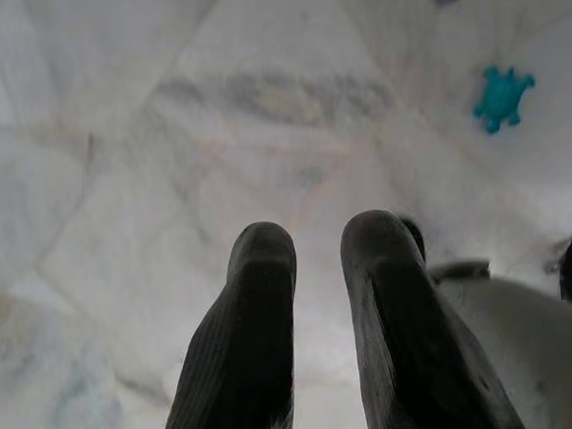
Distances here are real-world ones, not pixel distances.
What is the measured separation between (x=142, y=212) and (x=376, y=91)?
1.421 feet

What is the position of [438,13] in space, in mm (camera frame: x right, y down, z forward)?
(221, -291, 572)

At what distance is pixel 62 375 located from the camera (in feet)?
2.45

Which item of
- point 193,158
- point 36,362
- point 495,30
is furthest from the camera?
point 36,362

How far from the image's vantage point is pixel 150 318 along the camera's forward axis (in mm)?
701

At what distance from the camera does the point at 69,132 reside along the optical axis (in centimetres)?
70.1

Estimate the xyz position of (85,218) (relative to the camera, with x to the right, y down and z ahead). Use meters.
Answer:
(-0.357, 0.008, 0.709)

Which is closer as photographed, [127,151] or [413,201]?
[413,201]

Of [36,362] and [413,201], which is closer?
[413,201]

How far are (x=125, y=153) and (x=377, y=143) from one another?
42.1cm

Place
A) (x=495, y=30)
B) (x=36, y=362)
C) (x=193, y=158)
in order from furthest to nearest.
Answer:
(x=36, y=362) > (x=193, y=158) > (x=495, y=30)

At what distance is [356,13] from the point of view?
1.951 feet

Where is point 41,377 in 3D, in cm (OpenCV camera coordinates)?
(-46.7, 31.2, 75.7)

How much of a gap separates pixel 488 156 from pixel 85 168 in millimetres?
661

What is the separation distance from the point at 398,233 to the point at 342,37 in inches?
23.03

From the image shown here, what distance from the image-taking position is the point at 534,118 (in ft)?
1.83

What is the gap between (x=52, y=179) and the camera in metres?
0.72

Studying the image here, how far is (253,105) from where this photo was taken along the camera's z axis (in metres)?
0.64

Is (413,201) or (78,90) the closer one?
(413,201)

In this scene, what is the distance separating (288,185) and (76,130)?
390 millimetres

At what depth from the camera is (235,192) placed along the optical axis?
25.70 inches

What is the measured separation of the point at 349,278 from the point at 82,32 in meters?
0.77

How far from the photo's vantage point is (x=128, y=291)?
0.70 meters
